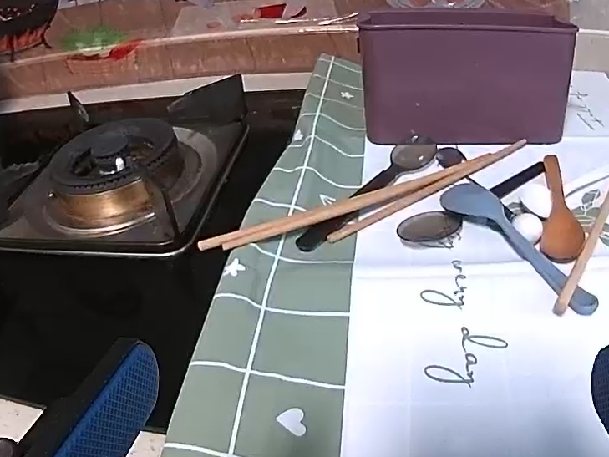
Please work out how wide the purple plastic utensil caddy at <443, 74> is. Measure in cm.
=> 17.9 centimetres
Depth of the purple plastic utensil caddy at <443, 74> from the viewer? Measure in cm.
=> 41.8 centimetres
